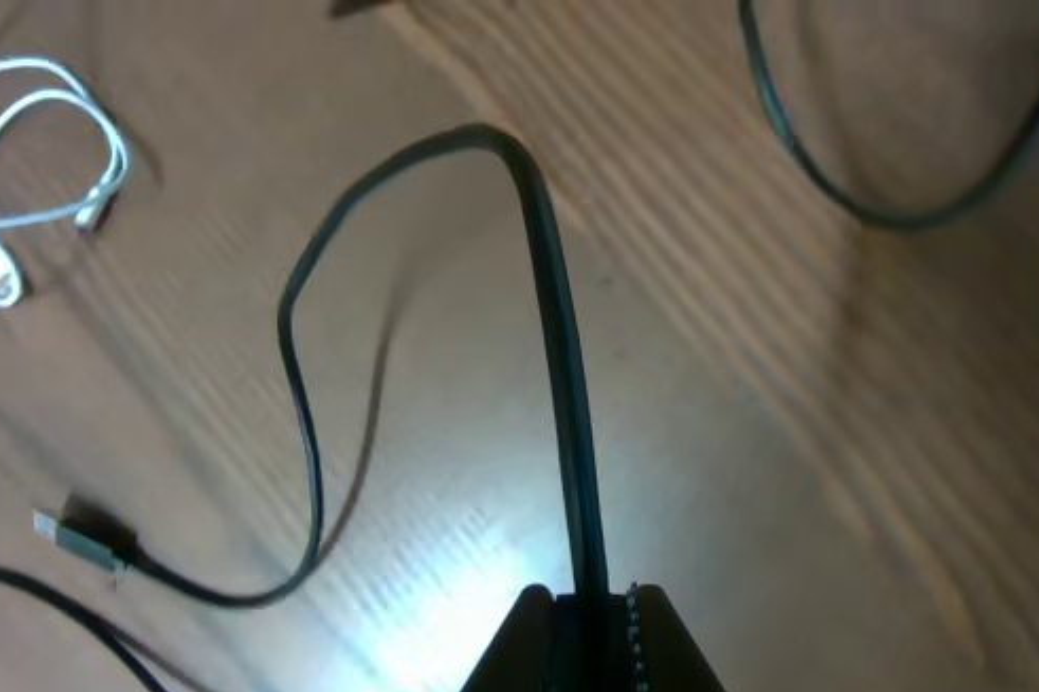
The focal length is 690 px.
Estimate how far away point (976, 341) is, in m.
0.257
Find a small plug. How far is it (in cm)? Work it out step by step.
Location: (85, 530)
Edge pixels: (74, 553), (99, 508)
Size in the image = √((99 - 74)² + (553 - 508)²) = 51 px
True size ≈ 2.3 cm
Depth = focal length × true size / size in the image = 690 × 2.3 / 51 = 31.1 cm
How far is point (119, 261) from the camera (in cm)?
30.5
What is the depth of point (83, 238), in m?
0.308
